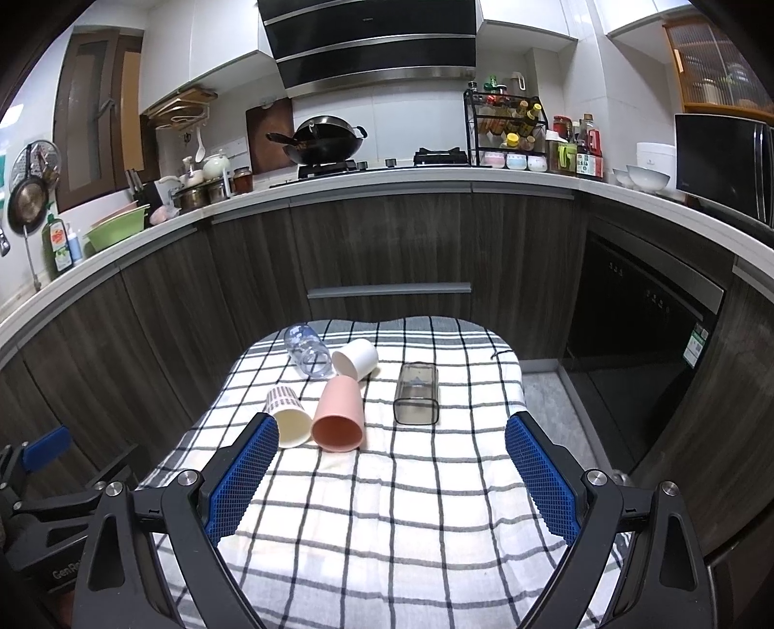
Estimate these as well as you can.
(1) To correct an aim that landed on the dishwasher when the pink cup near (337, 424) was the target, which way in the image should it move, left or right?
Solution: left
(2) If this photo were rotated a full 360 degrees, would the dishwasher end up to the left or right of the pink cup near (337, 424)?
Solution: right
